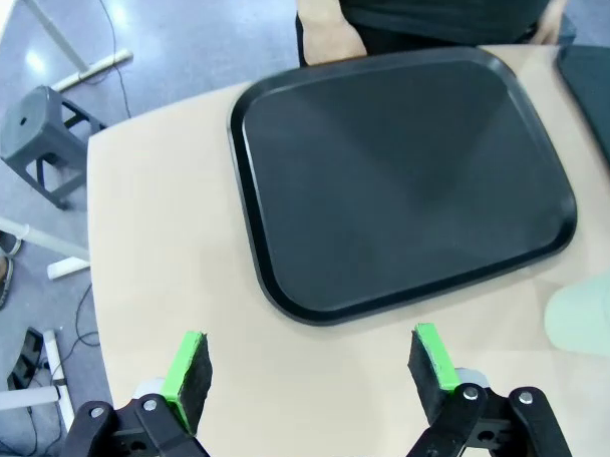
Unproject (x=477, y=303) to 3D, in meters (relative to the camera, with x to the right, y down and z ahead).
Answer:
(0.160, 0.069, 0.307)

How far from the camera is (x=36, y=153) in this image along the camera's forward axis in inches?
39.19

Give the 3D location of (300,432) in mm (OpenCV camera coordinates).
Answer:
(-4, 179, 284)

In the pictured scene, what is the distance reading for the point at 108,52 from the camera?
1.525 metres

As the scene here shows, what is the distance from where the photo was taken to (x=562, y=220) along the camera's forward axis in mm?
321

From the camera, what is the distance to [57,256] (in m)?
1.218

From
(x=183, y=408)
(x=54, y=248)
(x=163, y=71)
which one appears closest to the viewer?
(x=183, y=408)

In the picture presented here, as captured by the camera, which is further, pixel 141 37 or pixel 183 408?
pixel 141 37

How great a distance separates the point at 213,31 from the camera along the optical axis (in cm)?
150.2

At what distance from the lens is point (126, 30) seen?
1560mm

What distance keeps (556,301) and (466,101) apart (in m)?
0.234

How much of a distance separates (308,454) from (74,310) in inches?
49.12

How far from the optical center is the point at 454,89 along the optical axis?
367 mm

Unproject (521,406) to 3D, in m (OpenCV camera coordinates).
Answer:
(0.060, 0.049, 0.079)

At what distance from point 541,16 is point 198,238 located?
0.554 m

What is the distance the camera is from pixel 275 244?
12.95 inches

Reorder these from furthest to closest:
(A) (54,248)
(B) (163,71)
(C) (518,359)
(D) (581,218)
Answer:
(B) (163,71) → (A) (54,248) → (D) (581,218) → (C) (518,359)

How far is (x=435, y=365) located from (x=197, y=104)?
14.54 inches

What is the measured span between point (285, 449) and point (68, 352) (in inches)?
48.94

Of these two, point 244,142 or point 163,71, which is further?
point 163,71

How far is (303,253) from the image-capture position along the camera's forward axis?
1.068 ft

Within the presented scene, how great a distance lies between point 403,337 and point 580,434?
0.245 metres
